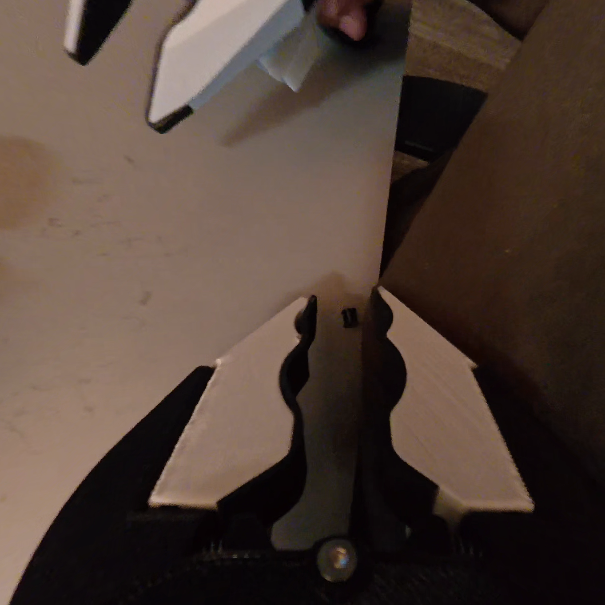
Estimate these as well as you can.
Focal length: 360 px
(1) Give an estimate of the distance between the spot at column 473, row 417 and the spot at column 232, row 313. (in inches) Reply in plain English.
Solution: distance from the spot at column 473, row 417 to the spot at column 232, row 313 is roughly 4.5 in
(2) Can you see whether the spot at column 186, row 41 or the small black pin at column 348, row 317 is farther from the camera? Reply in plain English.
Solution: Comparing how far the spot at column 186, row 41 and the small black pin at column 348, row 317 are from the camera, the farther is the small black pin at column 348, row 317.
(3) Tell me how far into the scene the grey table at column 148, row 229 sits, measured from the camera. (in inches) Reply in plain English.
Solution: The grey table at column 148, row 229 is at a depth of 6.7 in.
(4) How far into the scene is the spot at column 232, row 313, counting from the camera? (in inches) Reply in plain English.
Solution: The spot at column 232, row 313 appears at a camera distance of 6.4 in.
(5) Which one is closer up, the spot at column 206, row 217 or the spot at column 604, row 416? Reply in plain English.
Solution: From the camera's viewpoint, the closer of the spot at column 206, row 217 and the spot at column 604, row 416 is the spot at column 604, row 416.
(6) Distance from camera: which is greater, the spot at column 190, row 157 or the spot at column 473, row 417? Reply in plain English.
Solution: Of the spot at column 190, row 157 and the spot at column 473, row 417, the one sitting further away is the spot at column 190, row 157.
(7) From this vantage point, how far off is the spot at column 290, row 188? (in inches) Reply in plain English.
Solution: The estimated depth of the spot at column 290, row 188 from the camera is 7.5 in.
